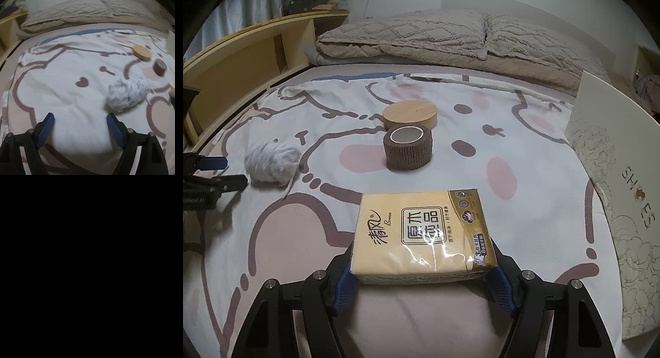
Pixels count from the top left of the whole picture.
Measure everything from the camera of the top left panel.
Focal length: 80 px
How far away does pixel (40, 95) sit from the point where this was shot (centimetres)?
14
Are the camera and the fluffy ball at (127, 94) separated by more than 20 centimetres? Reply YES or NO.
NO.
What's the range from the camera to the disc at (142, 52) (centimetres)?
19
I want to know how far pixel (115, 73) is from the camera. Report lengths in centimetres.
17
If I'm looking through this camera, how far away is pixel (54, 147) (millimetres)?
88
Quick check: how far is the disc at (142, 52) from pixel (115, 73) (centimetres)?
13
